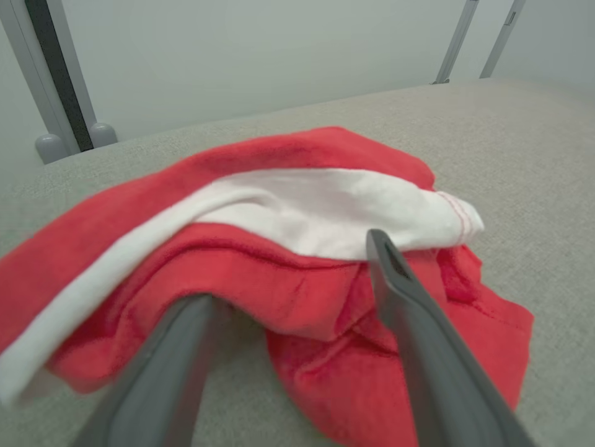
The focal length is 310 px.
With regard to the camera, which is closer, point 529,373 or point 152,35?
point 529,373

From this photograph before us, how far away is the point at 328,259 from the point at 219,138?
249mm

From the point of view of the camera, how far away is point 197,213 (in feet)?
0.33

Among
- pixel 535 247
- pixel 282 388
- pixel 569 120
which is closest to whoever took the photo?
pixel 282 388

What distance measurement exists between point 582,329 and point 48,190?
1.319ft

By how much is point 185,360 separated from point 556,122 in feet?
1.79

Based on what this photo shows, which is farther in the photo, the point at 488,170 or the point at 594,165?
the point at 594,165

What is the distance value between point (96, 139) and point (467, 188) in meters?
0.58

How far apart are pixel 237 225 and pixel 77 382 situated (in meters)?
0.07

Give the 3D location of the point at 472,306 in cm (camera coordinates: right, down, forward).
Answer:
(9.4, 4.5, 15.8)

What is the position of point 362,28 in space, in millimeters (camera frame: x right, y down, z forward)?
(156, -472, 714)

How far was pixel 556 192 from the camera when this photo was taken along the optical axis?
0.863ft

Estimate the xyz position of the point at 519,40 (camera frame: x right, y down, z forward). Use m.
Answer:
(0.656, -0.542, 0.837)

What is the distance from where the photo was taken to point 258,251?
0.10m

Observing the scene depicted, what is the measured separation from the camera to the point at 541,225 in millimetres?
227

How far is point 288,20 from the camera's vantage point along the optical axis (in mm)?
600

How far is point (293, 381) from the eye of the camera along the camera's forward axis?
0.13 m

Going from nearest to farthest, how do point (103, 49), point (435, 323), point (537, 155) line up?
point (435, 323), point (537, 155), point (103, 49)

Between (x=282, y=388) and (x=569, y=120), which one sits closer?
(x=282, y=388)

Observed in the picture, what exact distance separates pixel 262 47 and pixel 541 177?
1.796ft

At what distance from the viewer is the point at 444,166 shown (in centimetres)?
28.1

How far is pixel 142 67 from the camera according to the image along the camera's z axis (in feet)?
1.67

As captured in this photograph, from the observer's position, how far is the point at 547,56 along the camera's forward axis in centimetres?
78.2
